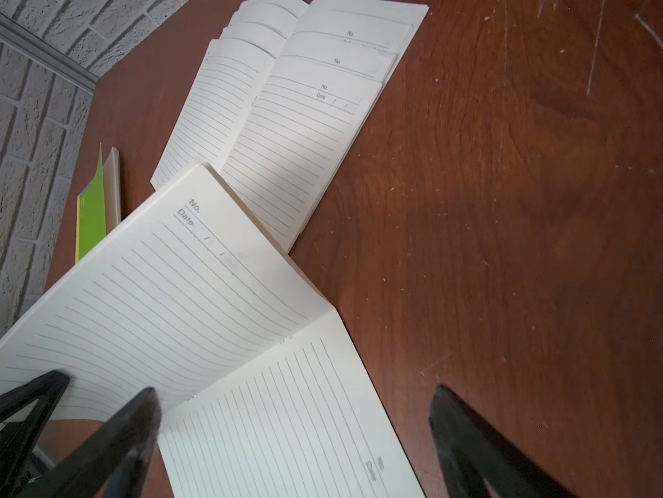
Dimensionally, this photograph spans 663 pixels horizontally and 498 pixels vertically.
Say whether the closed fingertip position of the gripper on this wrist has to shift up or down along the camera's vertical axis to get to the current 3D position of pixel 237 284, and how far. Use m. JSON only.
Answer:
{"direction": "up", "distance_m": 0.030}

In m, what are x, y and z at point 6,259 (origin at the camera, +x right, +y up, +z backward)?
(-0.674, -0.021, -0.498)

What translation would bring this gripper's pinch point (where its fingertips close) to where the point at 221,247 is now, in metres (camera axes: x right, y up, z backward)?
(-0.051, 0.051, -0.053)

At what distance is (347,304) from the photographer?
0.208 meters

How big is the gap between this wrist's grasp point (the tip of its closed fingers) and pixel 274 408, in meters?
0.144

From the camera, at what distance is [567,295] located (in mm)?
158

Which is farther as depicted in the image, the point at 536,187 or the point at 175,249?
the point at 536,187

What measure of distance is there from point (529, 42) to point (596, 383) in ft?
0.604

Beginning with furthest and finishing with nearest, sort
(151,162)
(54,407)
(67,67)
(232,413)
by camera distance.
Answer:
(67,67) → (151,162) → (232,413) → (54,407)

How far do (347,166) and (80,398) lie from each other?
10.10 inches

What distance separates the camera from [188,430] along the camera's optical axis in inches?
9.88

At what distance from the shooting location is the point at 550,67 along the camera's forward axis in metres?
0.182

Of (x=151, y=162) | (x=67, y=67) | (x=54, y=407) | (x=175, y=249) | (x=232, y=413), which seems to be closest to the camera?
(x=175, y=249)

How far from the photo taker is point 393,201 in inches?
8.21

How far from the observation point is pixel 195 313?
16.5cm

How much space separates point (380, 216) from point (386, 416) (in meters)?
0.124

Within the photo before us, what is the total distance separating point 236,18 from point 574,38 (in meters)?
0.351

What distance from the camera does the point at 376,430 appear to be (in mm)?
183

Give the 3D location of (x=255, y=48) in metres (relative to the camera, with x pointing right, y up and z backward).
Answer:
(-0.087, 0.212, -0.305)

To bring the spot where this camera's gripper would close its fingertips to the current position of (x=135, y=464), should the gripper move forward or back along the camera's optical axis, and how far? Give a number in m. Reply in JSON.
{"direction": "back", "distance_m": 0.018}

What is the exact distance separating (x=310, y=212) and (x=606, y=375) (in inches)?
7.55

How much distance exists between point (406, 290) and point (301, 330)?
85mm

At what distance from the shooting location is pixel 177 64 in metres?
0.406

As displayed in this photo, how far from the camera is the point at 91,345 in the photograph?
0.158 m

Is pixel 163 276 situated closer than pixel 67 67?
Yes

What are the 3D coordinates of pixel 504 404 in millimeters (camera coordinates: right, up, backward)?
(90, -77, -160)
